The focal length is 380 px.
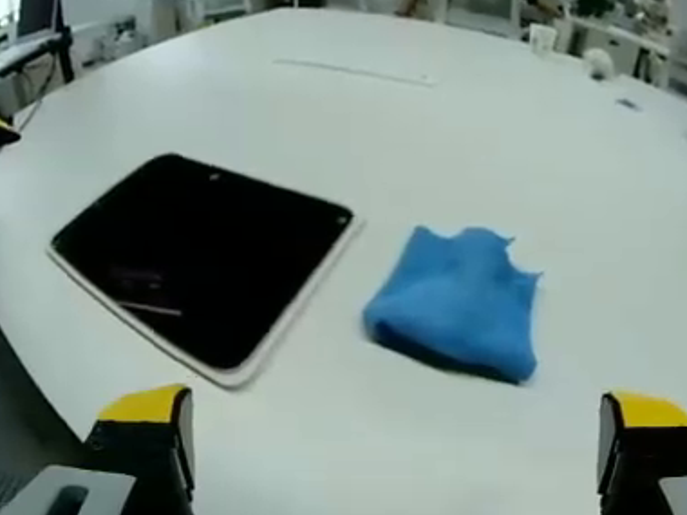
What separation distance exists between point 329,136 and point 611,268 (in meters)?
0.304

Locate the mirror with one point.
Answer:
(205, 257)

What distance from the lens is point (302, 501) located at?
0.150 metres

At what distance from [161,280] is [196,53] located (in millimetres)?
674

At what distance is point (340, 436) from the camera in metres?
0.175

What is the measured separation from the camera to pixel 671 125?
1.710ft

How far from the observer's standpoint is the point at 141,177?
32.8cm

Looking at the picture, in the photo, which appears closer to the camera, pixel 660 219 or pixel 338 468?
pixel 338 468

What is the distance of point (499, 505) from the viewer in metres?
0.143

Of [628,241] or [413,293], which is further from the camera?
[628,241]

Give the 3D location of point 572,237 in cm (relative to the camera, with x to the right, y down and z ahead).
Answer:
(19.1, -1.4, 27.9)

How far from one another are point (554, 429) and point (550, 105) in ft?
1.704

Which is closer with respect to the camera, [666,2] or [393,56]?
[393,56]

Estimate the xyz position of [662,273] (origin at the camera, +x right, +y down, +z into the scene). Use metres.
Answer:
(0.271, 0.021, 0.243)

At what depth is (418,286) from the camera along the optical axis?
227mm

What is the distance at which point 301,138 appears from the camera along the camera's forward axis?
1.276 ft

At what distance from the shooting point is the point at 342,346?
214mm

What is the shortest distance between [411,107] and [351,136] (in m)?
0.118
